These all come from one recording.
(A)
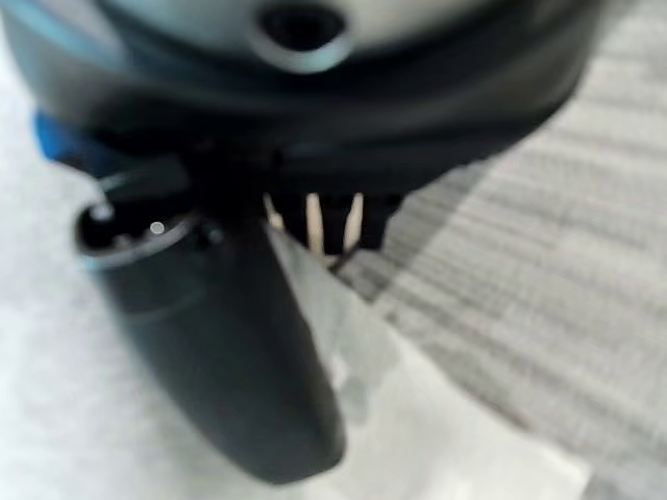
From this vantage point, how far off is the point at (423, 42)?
approx. 4.0 cm

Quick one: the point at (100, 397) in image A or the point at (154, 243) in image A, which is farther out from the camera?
the point at (100, 397) in image A

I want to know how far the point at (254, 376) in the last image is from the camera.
approx. 6.7 cm

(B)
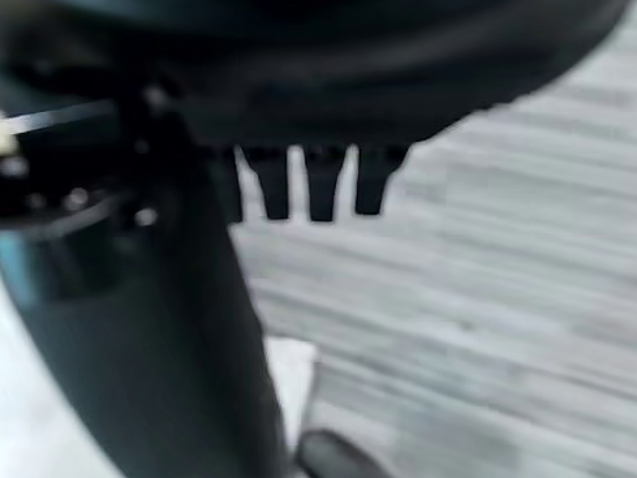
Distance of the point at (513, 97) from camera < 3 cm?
no

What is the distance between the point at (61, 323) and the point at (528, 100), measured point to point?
approx. 72.4 cm

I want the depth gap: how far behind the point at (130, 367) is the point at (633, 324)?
approx. 42.9 cm

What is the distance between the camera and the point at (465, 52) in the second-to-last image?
approx. 4.2 cm

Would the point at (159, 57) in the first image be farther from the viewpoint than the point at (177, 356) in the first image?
no

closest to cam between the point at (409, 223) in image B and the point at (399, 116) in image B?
the point at (399, 116) in image B

